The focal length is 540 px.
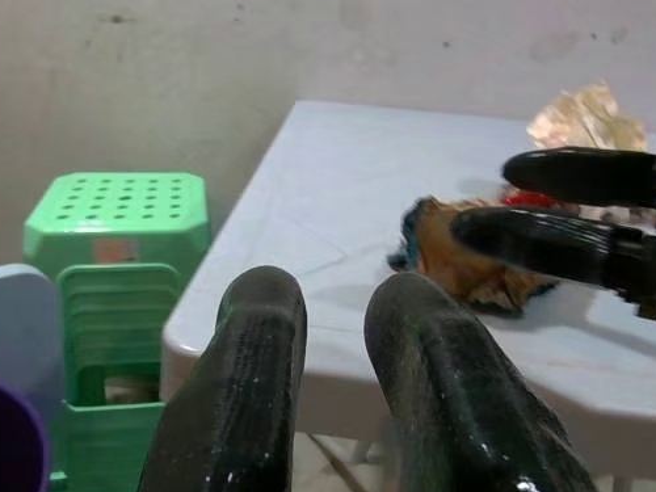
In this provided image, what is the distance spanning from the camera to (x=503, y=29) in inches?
36.15

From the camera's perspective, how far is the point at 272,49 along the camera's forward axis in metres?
0.920

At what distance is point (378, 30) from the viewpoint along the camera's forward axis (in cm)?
91.4

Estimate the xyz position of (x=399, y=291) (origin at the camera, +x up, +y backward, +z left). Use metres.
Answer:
(-0.008, -0.092, -0.012)

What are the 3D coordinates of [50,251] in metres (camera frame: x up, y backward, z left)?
(-0.007, -0.732, 0.395)

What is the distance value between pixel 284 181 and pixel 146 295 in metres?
0.383

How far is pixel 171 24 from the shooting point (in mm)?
900

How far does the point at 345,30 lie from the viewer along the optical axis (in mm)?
913

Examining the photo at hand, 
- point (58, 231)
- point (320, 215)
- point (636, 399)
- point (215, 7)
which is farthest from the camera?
point (215, 7)

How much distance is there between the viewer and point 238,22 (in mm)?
903

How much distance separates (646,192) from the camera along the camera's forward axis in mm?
259

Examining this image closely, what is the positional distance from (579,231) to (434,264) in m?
0.100

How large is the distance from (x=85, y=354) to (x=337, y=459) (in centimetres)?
51.6

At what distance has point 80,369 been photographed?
0.812 metres

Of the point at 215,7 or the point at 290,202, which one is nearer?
the point at 290,202

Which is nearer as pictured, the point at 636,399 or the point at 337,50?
the point at 636,399

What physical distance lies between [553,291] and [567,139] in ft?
0.628

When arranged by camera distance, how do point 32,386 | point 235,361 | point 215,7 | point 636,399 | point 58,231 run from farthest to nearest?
point 215,7 → point 58,231 → point 32,386 → point 636,399 → point 235,361

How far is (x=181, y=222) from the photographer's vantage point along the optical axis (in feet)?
2.534

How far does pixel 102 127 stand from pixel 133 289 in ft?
1.200

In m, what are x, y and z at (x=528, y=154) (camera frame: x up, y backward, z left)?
(0.050, -0.296, -0.109)

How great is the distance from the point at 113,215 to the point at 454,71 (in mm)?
622

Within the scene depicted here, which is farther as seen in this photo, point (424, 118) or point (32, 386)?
point (424, 118)
